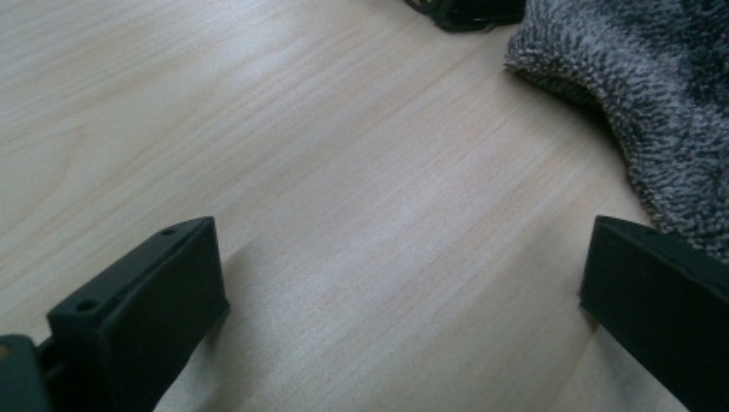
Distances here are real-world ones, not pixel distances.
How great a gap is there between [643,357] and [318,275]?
0.074 metres

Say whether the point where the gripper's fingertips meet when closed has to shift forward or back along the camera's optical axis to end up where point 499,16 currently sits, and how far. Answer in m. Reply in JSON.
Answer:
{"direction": "forward", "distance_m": 0.027}

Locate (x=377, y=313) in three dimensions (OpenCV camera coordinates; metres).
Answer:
(0.003, 0.028, 0.097)

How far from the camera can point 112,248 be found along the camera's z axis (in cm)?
10.4

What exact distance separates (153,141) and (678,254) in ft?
0.459

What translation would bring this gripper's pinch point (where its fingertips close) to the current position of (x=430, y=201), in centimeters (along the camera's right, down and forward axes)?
(1.0, -0.9, -0.1)

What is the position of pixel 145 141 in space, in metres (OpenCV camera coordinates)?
(-0.071, -0.021, 0.121)

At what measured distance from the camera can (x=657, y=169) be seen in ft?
0.352

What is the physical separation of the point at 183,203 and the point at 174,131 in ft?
0.092

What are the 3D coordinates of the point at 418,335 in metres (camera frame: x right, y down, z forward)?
(0.014, 0.033, 0.095)

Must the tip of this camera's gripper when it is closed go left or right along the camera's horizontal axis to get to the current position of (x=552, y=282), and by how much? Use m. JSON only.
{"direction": "right", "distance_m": 0.042}

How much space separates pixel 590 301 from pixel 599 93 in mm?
61

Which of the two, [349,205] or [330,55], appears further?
[330,55]

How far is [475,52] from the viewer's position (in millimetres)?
141

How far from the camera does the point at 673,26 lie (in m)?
0.111

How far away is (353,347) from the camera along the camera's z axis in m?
0.093

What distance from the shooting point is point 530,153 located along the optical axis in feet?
0.394

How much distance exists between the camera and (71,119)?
0.125 meters

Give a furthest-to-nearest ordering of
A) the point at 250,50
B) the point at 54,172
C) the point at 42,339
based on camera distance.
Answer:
the point at 250,50 → the point at 54,172 → the point at 42,339

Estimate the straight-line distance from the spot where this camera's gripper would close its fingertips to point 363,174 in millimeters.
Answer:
20

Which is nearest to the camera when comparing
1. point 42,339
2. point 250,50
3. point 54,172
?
point 42,339

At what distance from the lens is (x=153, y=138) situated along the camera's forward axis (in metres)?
0.121

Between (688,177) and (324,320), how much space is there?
0.108 m

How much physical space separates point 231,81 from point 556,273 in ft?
0.402

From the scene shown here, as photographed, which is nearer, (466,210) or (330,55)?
(466,210)

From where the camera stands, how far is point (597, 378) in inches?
3.56

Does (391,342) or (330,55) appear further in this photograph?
(330,55)
